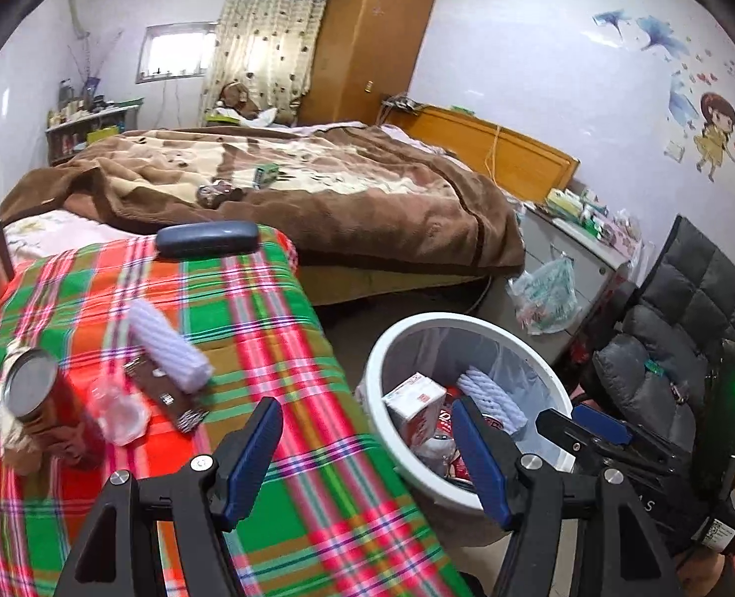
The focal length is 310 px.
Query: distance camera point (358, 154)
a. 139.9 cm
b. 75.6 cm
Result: a
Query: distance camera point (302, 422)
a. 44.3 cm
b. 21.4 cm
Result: b
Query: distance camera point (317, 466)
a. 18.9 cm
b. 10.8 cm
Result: a
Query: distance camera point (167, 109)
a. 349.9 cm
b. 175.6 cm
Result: b
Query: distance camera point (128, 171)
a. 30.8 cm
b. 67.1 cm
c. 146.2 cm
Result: b
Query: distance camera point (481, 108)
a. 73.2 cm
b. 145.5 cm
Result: b
